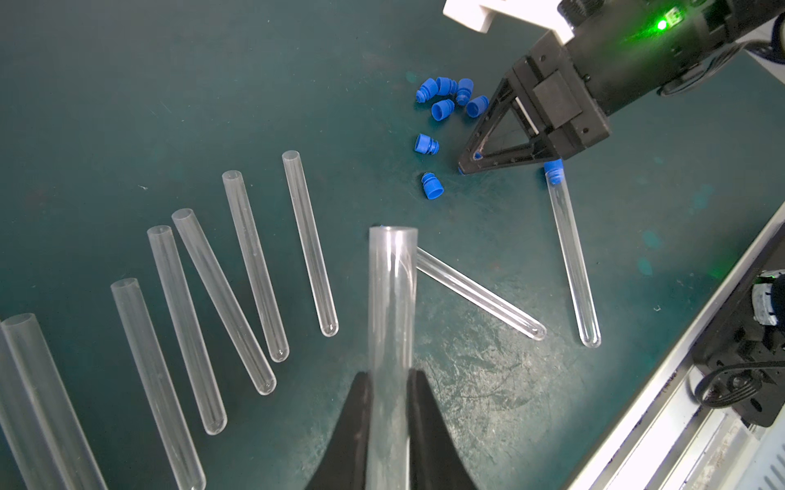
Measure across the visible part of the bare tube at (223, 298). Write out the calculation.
Real span ≈ 15.4 cm
Edge pixels: (180, 210), (270, 392)
Span in the image = √((270 − 180)² + (392 − 210)²) = 203 px
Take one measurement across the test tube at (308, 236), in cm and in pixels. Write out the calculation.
Real span ≈ 15.5 cm
Edge pixels: (289, 150), (331, 336)
Span in the image = √((331 − 289)² + (336 − 150)²) = 191 px
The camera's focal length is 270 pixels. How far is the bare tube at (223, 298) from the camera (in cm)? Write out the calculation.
Depth = focal length × real span ÷ span in the image = 270 × 15.4 ÷ 203 = 20.5 cm
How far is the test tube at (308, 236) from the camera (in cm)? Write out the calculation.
Depth = focal length × real span ÷ span in the image = 270 × 15.5 ÷ 191 = 21.9 cm
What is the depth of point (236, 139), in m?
0.24
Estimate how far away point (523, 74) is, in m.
0.18
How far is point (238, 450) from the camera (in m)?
0.19
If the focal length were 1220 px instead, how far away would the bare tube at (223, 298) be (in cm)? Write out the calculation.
Depth = focal length × real span ÷ span in the image = 1220 × 15.4 ÷ 203 = 92.6 cm
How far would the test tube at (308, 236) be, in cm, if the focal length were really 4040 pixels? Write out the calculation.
Depth = focal length × real span ÷ span in the image = 4040 × 15.5 ÷ 191 = 327.9 cm
